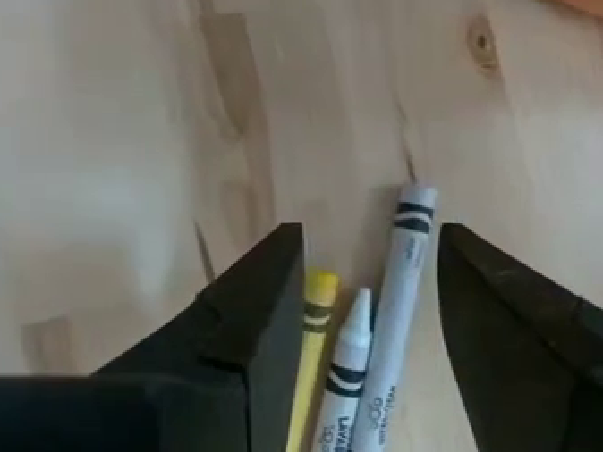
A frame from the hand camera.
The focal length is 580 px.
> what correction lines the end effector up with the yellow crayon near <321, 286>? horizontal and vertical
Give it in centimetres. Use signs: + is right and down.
-1.2, 2.0
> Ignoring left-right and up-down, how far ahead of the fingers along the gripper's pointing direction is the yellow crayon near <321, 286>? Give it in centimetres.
2.2
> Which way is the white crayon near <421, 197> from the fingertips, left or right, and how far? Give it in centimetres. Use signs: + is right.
1.2
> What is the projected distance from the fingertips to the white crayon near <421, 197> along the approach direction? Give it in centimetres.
3.6
